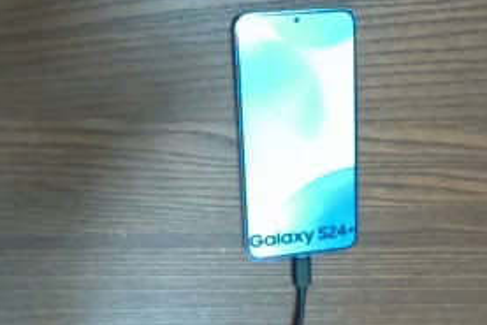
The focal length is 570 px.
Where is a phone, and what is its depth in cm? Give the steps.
Location: (296, 132)
Endpoints: (295, 11), (297, 255)
Apparent size = √((297 − 295)² + (255 − 11)²) = 244 px
Real size ≈ 15.6 cm
Depth = focal length × real size ÷ apparent size = 570 × 15.6 ÷ 244 = 36.4 cm
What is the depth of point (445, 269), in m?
0.408
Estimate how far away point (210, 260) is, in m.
0.374
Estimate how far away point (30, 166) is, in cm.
34.0
